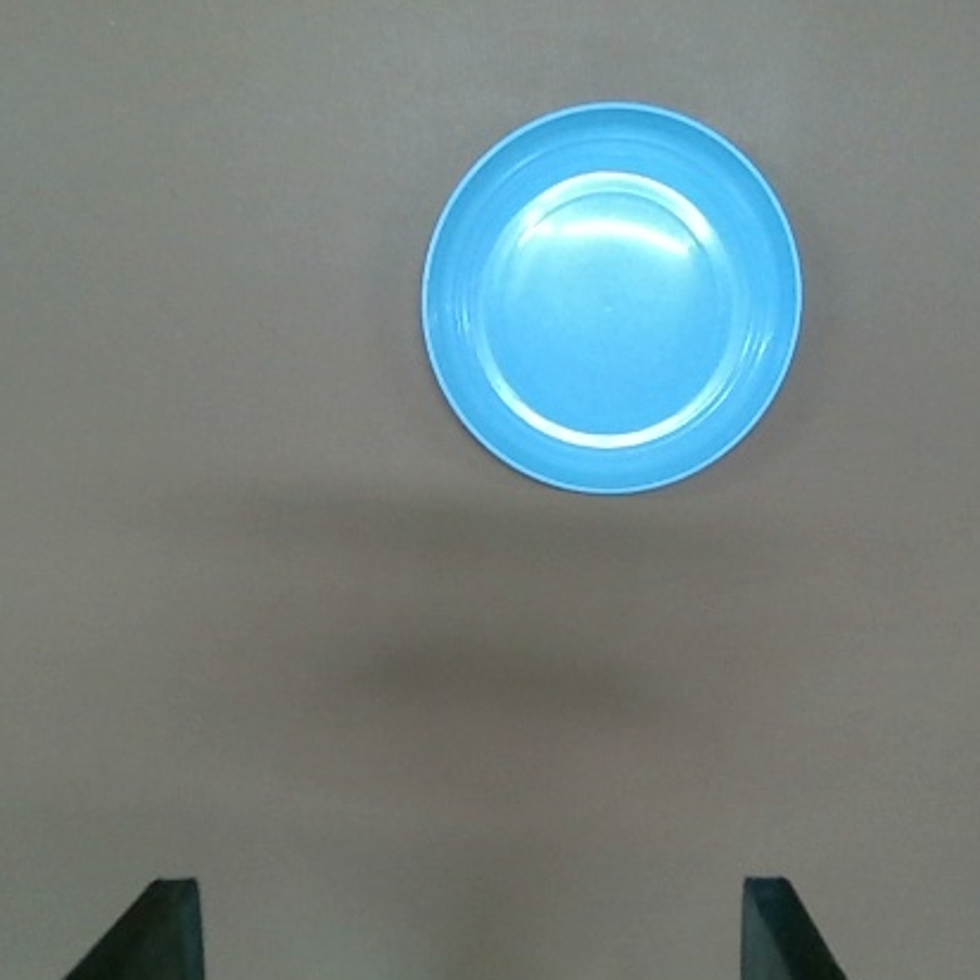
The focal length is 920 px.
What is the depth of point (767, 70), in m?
0.471
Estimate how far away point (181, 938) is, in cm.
14.3
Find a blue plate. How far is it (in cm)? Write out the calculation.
Pixel: (615, 290)
Edge pixels: (612, 105), (612, 492)
Span in the image = 492 - 105 = 387 px
Physical span: about 19.7 cm
Distance = focal length * physical span / span in the image = 920 * 19.7 / 387 = 46.8 cm
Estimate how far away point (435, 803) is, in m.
0.572
